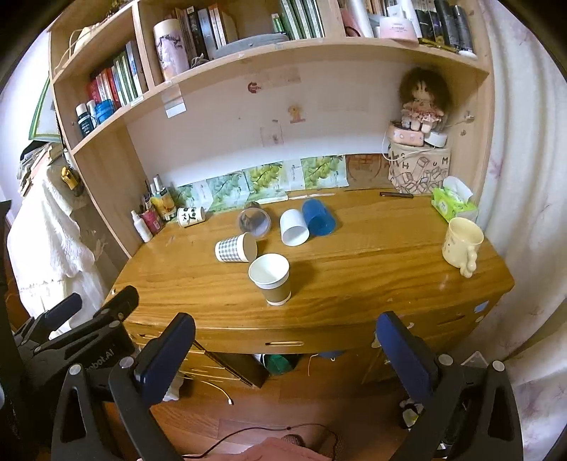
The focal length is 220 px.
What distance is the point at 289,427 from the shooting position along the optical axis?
0.750 meters

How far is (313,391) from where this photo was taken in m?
0.868

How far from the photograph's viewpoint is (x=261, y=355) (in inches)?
31.58

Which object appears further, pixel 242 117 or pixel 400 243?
pixel 242 117

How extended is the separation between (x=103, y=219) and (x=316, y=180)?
766 mm

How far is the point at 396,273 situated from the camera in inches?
16.30

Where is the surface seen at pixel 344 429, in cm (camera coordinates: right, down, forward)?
(25.5, 78.5, 69.8)

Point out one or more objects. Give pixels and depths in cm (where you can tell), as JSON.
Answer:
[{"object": "cream mug", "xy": [461, 246], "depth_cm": 34.2}, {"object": "checked cup", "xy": [236, 248], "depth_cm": 48.2}, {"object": "blue cup", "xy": [319, 217], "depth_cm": 51.2}, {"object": "brown-sleeved paper cup", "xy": [271, 280], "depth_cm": 37.0}, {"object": "clear cup", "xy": [253, 222]}, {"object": "white cup", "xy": [293, 228], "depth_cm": 50.6}]

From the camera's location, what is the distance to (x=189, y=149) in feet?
2.236

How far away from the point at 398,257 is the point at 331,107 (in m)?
0.497

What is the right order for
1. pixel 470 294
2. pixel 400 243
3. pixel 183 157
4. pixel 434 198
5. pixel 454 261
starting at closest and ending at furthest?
pixel 470 294
pixel 454 261
pixel 400 243
pixel 434 198
pixel 183 157

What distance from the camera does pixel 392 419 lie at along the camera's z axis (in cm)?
67.5

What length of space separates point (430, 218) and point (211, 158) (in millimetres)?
742

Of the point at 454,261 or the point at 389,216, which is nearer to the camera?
the point at 454,261

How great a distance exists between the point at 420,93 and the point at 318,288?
62.8 cm

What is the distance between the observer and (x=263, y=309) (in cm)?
41.7

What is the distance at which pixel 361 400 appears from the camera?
784mm

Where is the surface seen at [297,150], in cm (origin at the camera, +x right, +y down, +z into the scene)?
(3.7, -33.8, 68.4)
